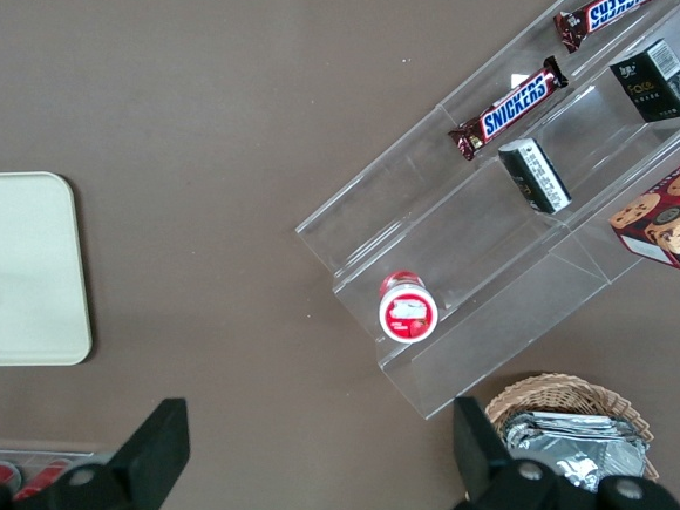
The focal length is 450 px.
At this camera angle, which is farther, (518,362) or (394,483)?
(394,483)

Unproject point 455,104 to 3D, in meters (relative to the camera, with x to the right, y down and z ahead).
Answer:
(0.143, -0.186, 0.550)

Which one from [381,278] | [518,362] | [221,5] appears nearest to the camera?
[381,278]

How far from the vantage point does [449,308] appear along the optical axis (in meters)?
0.46

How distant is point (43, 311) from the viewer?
0.63m

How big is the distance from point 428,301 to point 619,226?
18.4 centimetres

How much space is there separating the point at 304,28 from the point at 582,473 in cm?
64.5

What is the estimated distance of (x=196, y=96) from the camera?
1.868ft

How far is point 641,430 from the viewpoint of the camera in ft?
1.82

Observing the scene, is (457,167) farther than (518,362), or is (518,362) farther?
(518,362)

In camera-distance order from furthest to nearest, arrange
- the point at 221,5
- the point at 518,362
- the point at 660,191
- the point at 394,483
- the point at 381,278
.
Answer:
the point at 394,483
the point at 518,362
the point at 221,5
the point at 381,278
the point at 660,191

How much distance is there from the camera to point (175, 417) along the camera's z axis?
0.13 m

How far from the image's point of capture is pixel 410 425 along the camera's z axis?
2.074 feet

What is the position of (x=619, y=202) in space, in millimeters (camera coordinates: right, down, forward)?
(275, -52, 434)

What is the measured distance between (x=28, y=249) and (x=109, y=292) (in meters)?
0.12

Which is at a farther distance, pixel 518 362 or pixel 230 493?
pixel 230 493

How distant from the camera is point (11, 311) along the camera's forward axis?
0.64 metres

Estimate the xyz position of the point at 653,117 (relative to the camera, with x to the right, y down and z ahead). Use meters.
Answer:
(0.315, -0.138, 0.439)

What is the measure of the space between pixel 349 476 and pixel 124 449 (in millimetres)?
611

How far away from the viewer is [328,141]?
0.57m

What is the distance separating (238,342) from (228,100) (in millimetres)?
322

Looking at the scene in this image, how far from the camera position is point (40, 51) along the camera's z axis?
57.2cm

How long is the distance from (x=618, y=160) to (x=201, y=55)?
1.725ft
